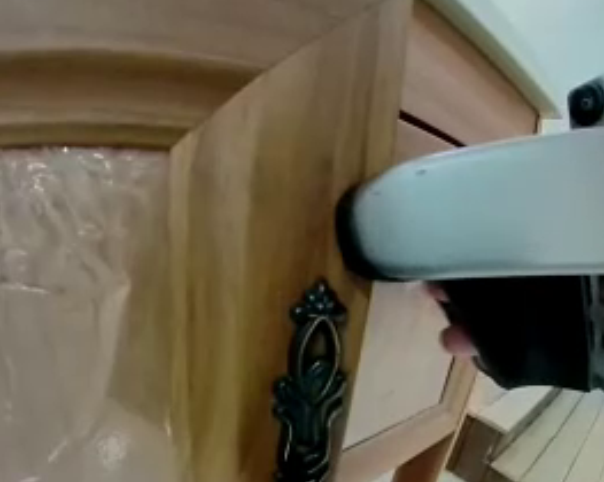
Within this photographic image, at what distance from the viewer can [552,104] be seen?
292 millimetres

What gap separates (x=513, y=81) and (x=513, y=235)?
10.96 inches

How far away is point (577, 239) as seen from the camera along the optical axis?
0.206 ft

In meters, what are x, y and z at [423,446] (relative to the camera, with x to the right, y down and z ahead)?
(0.130, 0.211, 0.307)

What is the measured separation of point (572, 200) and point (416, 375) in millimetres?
249

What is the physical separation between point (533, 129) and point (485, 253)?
0.335 metres

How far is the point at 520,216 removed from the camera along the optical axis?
67mm

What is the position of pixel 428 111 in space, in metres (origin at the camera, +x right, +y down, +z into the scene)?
(0.077, -0.083, 0.211)

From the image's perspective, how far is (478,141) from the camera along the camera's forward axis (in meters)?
0.255

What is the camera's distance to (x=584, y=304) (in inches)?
4.29

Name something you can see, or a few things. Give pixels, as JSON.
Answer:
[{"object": "ornate dark handle", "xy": [315, 393]}]

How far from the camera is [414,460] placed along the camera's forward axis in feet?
1.255

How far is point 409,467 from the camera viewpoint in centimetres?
38.7

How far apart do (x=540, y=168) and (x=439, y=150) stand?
0.162 metres

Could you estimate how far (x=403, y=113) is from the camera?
197 mm
